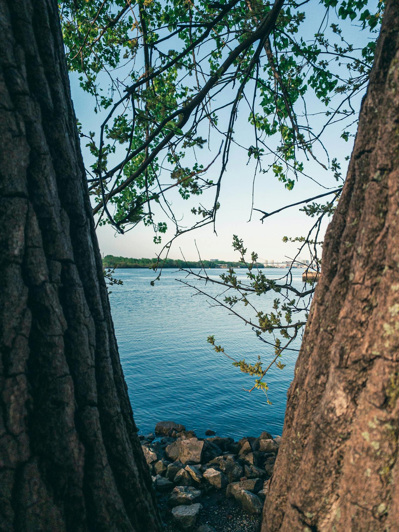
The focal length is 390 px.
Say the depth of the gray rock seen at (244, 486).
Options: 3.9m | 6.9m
3.9m
